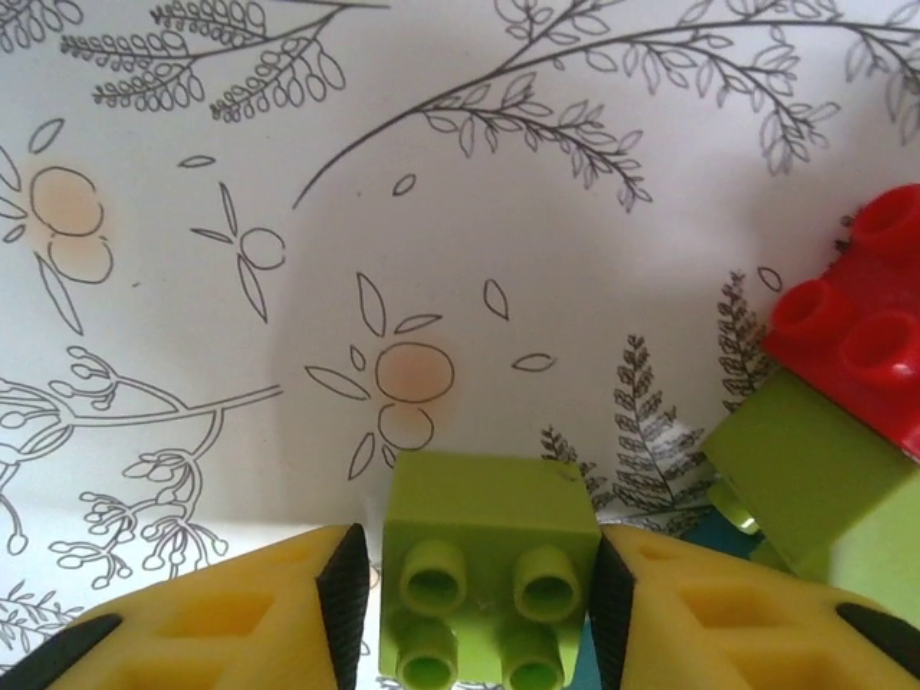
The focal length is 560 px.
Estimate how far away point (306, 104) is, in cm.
7.8
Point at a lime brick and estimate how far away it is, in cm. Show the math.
Position in the image: (490, 538)
Edges: (383, 569), (589, 577)
Size in the image = √((589 - 383)² + (577 - 569)²) = 206 px
Real size ≈ 3.1 cm
Distance = focal length × real size / size in the image = 560 × 3.1 / 206 = 8.4 cm
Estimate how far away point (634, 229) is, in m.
0.084
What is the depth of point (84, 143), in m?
0.080
